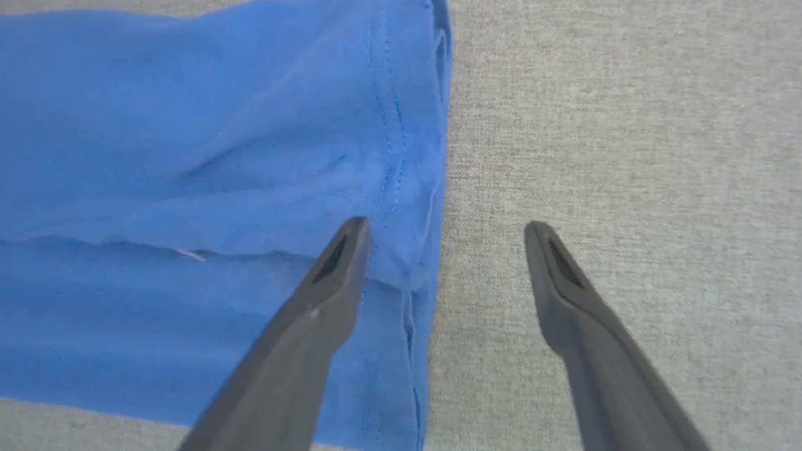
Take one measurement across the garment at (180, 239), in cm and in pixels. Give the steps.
Physical size ≈ 13.8 cm
Edge pixels: (180, 19), (180, 422)
Size in pixels = 422 - 19 = 403 px
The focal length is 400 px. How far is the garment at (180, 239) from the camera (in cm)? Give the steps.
Distance = focal length · physical size / size in pixels = 400 · 13.8 / 403 = 13.7 cm
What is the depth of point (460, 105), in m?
0.133
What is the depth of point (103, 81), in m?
0.134
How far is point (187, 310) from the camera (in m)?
0.131
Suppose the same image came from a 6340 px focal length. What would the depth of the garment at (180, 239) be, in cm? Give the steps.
Distance = focal length · physical size / size in pixels = 6340 · 13.8 / 403 = 217.1 cm
